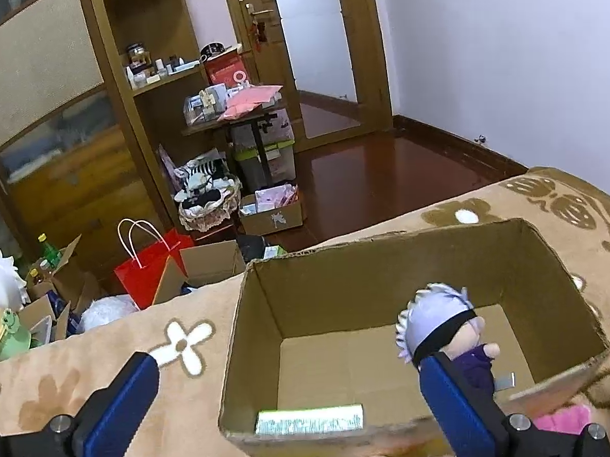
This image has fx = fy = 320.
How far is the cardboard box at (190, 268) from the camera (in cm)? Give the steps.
Actual size ≈ 21.4 cm
Opposite edges: (160, 280), (239, 251)
Size in the image = √((239 - 160)² + (280 - 251)²) = 84 px
Distance = focal length × actual size / size in the image = 320 × 21.4 / 84 = 81.5 cm
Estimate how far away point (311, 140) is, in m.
1.92
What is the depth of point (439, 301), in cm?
23.8
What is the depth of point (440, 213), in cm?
40.7
